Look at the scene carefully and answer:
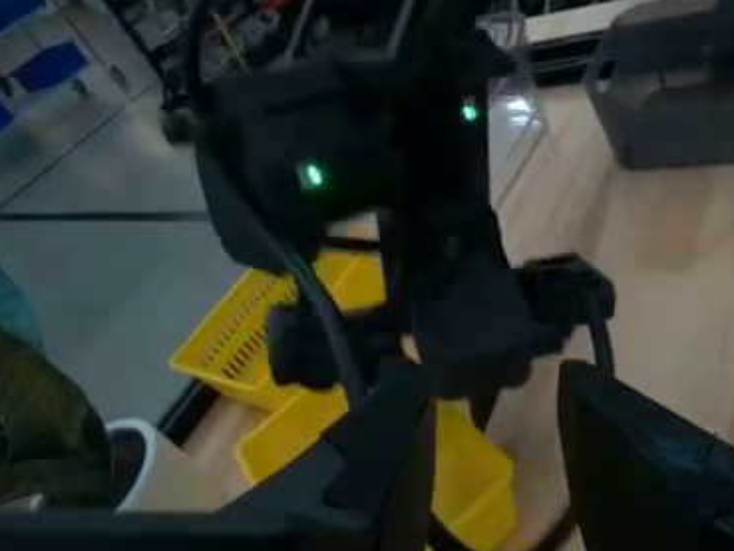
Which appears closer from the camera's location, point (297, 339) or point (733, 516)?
point (733, 516)

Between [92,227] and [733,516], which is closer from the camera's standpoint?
[733,516]

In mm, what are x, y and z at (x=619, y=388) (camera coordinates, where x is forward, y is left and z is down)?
(88, -36, 16)

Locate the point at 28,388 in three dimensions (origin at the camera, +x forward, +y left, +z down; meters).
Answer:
(0.346, 0.169, 0.057)

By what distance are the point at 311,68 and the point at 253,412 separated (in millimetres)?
334

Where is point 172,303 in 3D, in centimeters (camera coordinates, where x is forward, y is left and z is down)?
(254.2, 72.5, 10.6)

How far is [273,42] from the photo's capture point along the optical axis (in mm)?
4107

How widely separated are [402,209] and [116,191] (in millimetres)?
3789

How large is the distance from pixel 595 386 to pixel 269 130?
0.175 meters

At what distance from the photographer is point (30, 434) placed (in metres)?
0.356

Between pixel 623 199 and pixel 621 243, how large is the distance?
0.052 meters

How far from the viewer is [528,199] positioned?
0.551 metres

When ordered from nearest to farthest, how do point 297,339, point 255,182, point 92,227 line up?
point 255,182
point 297,339
point 92,227

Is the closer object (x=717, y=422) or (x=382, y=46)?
(x=382, y=46)

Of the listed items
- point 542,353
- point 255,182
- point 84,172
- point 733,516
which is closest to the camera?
point 733,516

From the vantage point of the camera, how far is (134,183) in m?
3.732

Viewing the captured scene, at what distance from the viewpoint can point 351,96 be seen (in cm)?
24.9

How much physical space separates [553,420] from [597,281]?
104 millimetres

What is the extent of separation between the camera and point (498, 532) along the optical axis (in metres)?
0.332

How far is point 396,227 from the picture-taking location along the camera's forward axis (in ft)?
0.956

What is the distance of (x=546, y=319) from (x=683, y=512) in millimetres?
260

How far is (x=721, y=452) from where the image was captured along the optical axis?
0.222ft

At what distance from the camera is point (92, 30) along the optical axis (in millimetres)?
4443
